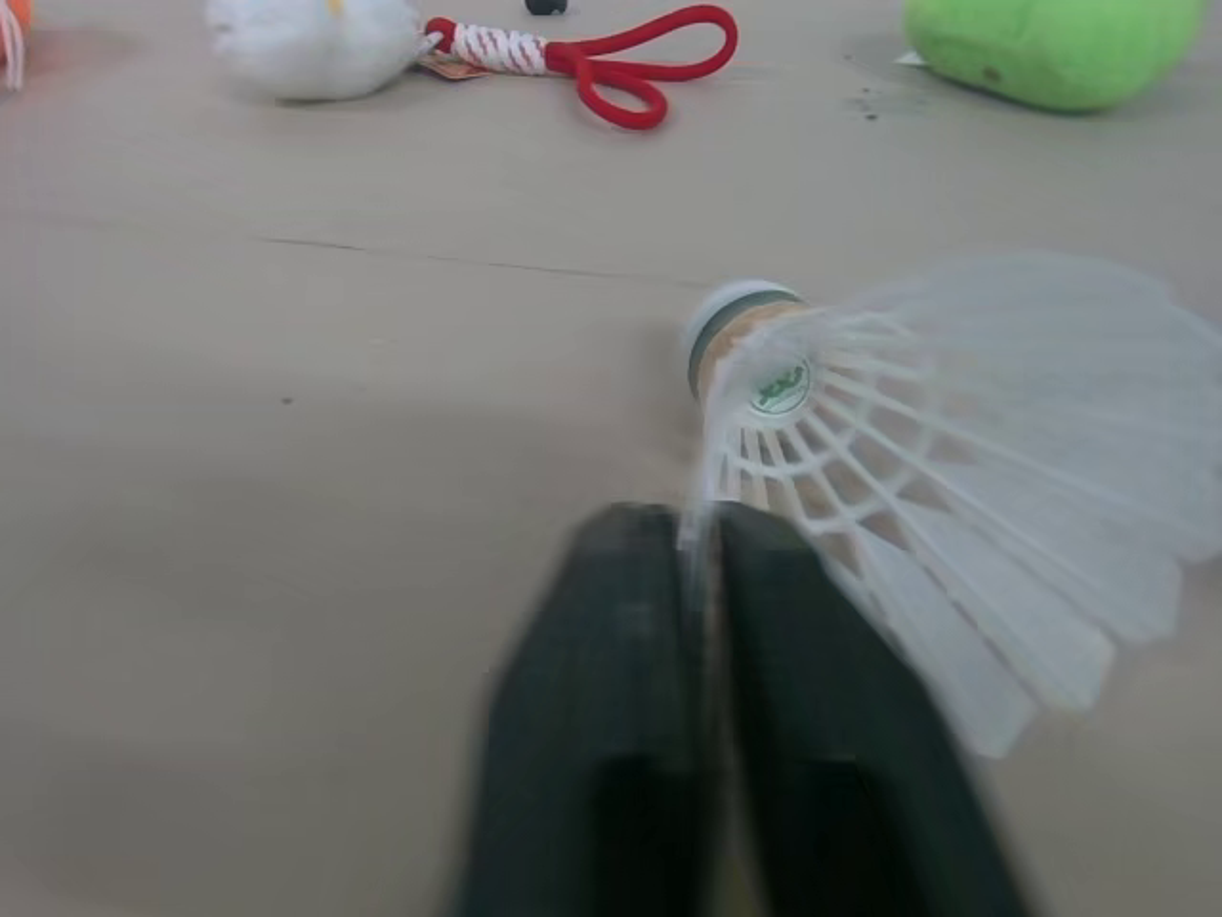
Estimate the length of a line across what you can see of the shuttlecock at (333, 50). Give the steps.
Actual size ≈ 7.1 cm
Edges: (216, 50), (422, 50)
Size in the image = 422 - 216 = 206 px
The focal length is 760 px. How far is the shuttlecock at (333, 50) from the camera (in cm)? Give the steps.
Distance from the camera = focal length · actual size / size in the image = 760 · 7.1 / 206 = 26.2 cm
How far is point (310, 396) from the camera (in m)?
0.14
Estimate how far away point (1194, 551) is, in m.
0.11
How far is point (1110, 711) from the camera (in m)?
0.09
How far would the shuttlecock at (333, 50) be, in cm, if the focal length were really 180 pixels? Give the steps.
Distance from the camera = focal length · actual size / size in the image = 180 · 7.1 / 206 = 6.2 cm
